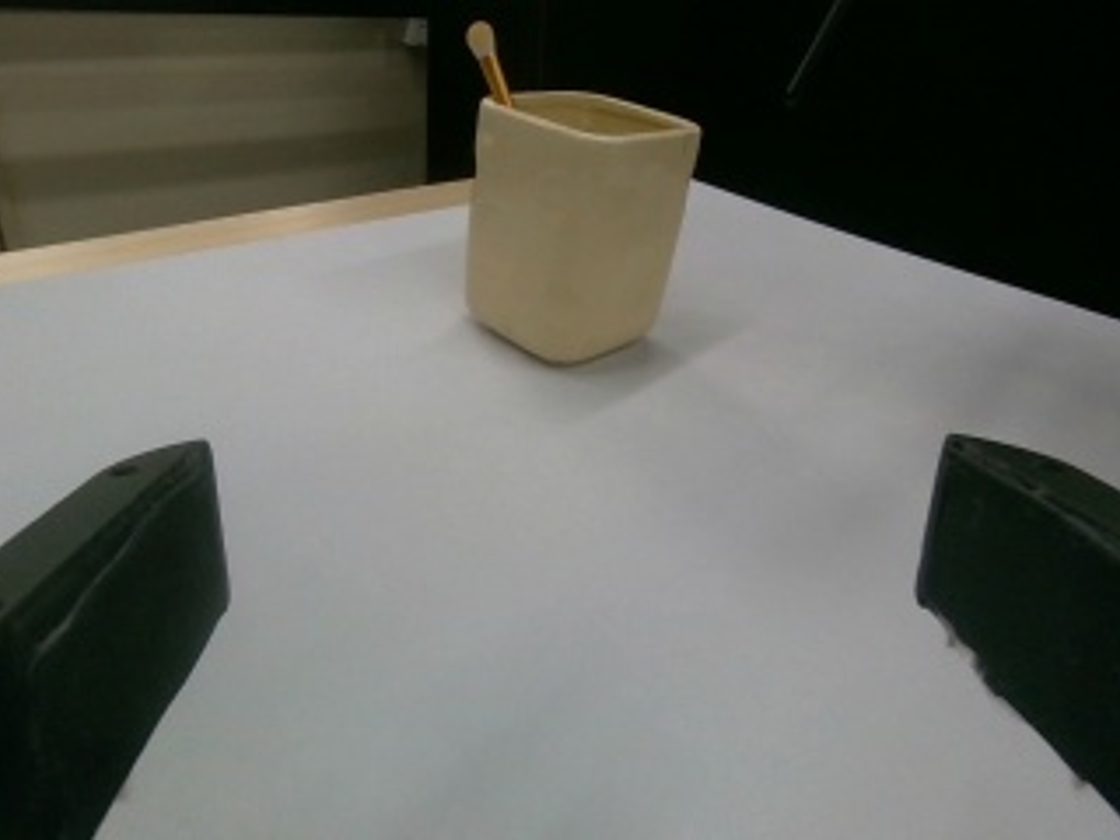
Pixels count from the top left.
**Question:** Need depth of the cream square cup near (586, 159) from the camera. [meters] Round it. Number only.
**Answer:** 0.31

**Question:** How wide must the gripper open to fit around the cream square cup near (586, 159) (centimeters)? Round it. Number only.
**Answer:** 10

